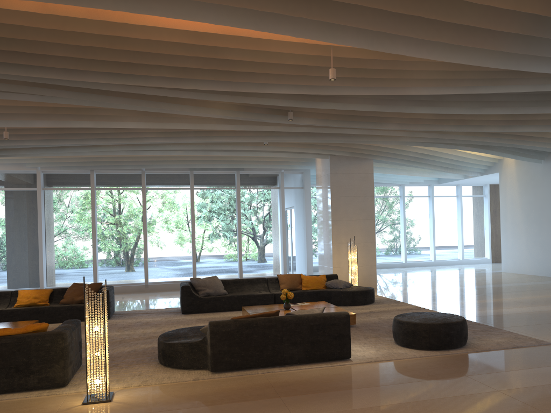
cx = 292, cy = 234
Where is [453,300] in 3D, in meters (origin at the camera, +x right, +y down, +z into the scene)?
(3.52, 1.44, 10.38)

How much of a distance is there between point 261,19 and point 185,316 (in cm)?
614

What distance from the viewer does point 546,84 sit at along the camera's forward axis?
22.4ft

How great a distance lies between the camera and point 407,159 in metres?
14.0

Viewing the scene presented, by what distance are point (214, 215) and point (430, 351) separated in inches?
381

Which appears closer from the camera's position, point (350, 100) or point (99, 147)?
point (350, 100)

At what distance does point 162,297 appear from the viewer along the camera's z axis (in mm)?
12436

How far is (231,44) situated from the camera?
5813 millimetres

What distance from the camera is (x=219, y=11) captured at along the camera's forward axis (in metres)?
4.43

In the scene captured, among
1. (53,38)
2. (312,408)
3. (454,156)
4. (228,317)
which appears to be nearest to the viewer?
(312,408)

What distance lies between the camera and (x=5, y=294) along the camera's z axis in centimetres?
926

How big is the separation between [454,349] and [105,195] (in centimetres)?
1099

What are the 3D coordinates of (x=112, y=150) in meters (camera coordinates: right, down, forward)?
(-4.15, -1.93, 11.05)

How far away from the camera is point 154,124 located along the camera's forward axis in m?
8.52

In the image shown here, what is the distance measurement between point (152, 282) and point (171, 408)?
10.1m

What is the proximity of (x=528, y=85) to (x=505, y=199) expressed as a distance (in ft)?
34.2

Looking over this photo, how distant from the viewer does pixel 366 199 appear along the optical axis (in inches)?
507

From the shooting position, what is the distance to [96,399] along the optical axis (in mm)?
4533

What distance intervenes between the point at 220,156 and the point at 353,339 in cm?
800

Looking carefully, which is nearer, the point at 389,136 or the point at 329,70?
the point at 329,70

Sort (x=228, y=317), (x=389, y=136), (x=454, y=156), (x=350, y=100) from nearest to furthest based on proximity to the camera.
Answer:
(x=350, y=100) → (x=228, y=317) → (x=389, y=136) → (x=454, y=156)

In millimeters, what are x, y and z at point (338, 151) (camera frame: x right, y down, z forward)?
(1174, -2080, 11999)

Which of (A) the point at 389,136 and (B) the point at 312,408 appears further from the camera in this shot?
(A) the point at 389,136
